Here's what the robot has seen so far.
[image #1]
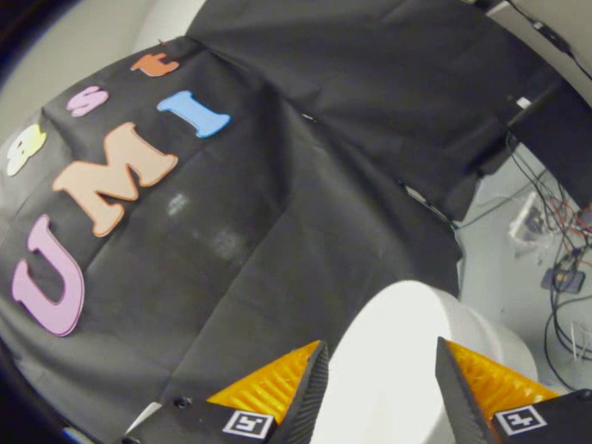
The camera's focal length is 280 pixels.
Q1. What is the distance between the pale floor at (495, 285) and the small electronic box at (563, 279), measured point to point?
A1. 23.9 centimeters

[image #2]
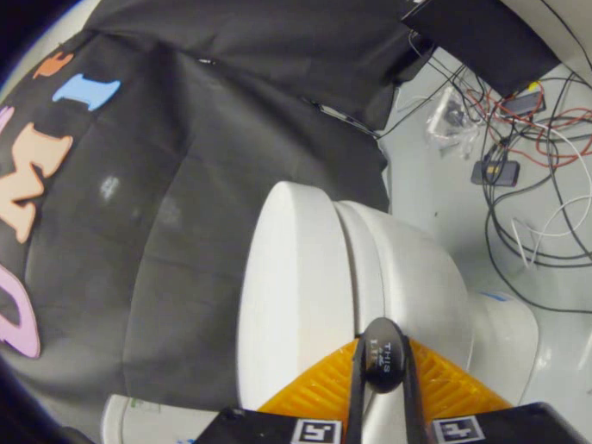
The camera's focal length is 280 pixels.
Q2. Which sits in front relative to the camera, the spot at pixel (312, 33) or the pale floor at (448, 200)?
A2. the pale floor at (448, 200)

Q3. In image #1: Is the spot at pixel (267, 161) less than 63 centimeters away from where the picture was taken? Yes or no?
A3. no

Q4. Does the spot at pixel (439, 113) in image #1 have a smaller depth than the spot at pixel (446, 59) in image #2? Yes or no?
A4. no

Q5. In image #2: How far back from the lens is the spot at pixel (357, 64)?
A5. 89.4 centimeters

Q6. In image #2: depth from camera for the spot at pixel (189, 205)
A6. 75.1 centimeters

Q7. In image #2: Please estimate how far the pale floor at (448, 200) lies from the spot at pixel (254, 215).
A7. 52.3 centimeters

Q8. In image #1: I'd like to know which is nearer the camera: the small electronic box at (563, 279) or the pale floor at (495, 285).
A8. the small electronic box

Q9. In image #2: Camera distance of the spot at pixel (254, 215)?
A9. 81.5 centimeters

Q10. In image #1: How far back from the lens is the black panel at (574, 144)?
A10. 35.0 centimeters

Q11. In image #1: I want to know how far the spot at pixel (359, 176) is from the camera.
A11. 100.8 centimeters

